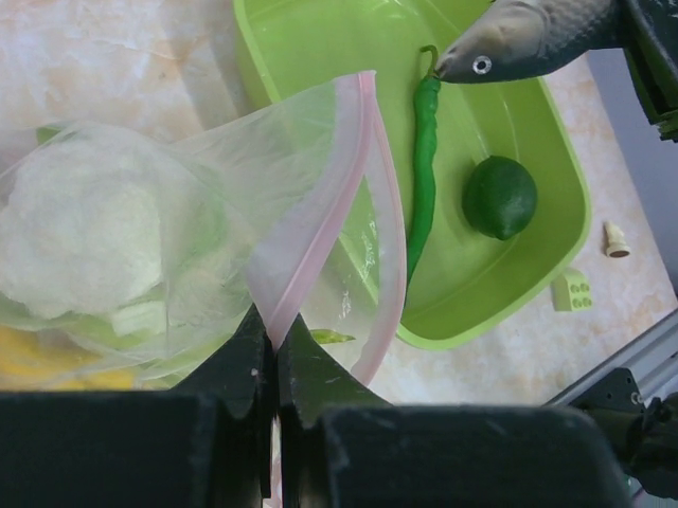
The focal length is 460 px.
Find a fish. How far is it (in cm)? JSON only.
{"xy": [527, 36], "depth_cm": 25.8}
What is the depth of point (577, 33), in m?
0.26
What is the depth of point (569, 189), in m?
0.45
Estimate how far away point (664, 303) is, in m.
0.59
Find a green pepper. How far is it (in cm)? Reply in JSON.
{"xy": [417, 228], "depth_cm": 44.1}
